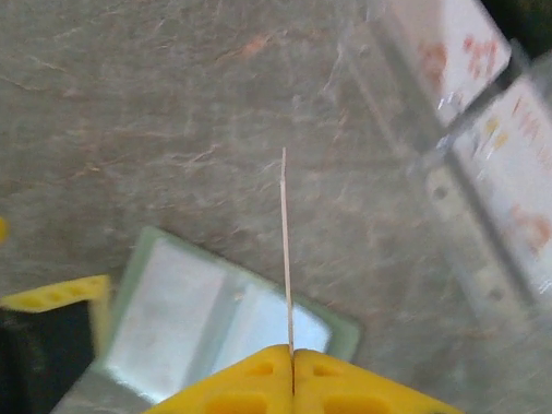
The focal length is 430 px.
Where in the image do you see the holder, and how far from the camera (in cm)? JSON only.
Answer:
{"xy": [214, 320], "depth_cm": 26.7}

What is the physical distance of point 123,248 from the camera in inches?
12.03

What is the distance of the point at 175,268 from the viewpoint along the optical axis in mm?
278

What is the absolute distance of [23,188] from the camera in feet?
1.14

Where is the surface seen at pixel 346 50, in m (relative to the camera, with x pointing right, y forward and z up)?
(0.045, 0.267, 0.099)

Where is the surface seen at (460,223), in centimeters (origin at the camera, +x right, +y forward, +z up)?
(10.2, 23.0, -0.9)

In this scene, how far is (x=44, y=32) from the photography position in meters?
0.36

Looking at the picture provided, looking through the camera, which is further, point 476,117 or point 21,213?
point 21,213

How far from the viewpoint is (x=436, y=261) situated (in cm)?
23.2

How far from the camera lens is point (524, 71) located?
0.528ft

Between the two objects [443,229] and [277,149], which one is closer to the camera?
[443,229]

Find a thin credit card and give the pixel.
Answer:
(286, 255)

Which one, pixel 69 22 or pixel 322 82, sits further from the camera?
pixel 69 22

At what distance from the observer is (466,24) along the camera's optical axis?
0.590 ft

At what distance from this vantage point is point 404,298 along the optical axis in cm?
23.5

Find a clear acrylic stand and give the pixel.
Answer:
(508, 167)

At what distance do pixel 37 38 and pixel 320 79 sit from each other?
255 millimetres

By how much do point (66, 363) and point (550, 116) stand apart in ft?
0.76

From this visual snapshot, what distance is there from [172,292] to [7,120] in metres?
0.22

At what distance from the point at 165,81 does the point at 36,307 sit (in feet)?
0.61
